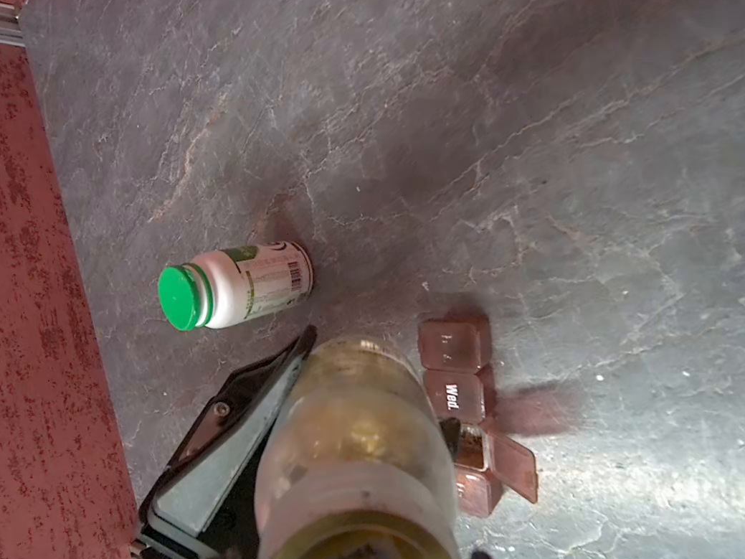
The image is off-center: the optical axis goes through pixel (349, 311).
1. Taking the camera as the origin, where is the white bottle? Express it as x, y, z in inches along x right, y down, z forward.
-2.5, -0.6, 13.1
